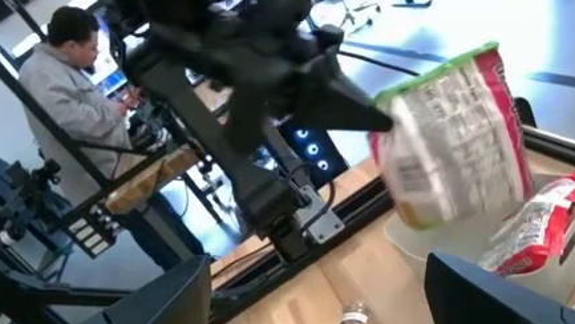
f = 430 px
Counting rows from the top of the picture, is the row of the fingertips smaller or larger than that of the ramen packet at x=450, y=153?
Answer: Larger.
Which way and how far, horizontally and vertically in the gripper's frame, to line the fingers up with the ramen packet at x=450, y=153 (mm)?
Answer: 112 mm to the right; 23 mm down.
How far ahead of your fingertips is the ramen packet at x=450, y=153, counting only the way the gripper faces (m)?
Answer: 0.223 m.
